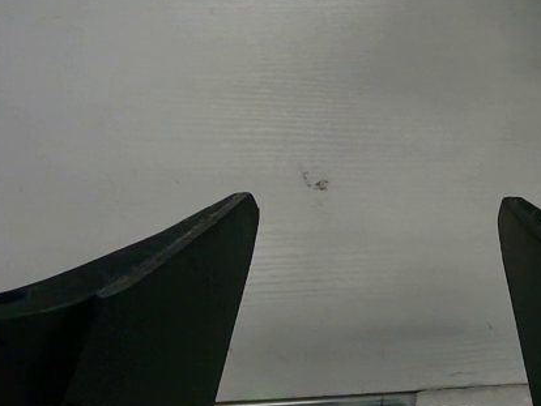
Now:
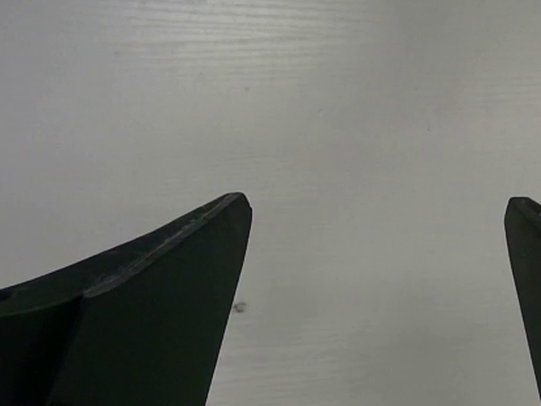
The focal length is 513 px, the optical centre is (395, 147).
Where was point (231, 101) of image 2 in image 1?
out of view
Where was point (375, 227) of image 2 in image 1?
[455, 111]
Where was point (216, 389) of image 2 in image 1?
[298, 260]
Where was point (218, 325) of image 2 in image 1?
on the gripper
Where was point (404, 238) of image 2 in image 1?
[483, 123]
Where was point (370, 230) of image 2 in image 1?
[450, 113]
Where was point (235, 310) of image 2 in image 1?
[317, 185]
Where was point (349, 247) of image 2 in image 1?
[429, 129]
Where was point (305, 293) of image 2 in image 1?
[384, 172]
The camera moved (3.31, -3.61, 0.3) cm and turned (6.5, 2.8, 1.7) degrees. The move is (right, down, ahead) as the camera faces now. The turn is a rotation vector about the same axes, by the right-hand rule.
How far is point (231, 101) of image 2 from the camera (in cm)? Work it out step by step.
In image 1: out of view, so can't triangulate
Estimated depth ≈ 30.2 cm
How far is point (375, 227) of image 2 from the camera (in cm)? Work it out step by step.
In image 1: (455, 111)
Lens distortion: small
Corrected for the turn = (455, 111) rotated by (-6.5, -2.8, -1.7) degrees = (429, 168)
Disparity in y = 168 - 227 = -59 px
Pixels from centre = 168 - 147 = 21 px
Depth = (focal length × move down - pixels from centre × move ahead) / disparity = (513 × (-3.61) - 21 × 0.3) / (-59) = (-1851.93 - 6.3) / (-59) = -1858.23 / (-59) = 31.5 cm
